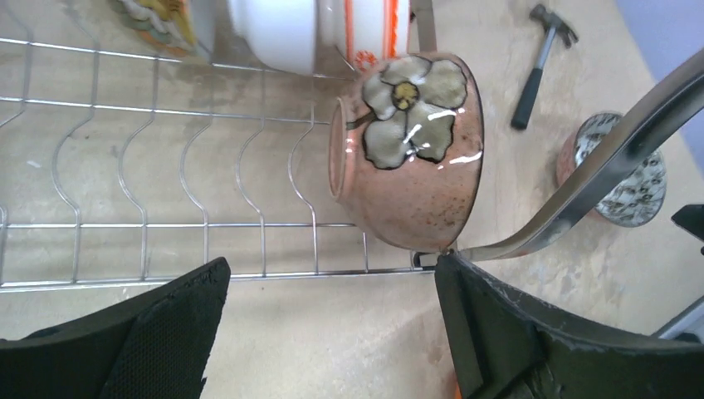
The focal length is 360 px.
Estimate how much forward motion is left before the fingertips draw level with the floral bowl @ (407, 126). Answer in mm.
That'd be 67 mm.
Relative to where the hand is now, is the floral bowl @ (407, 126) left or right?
Going by the photo, right.
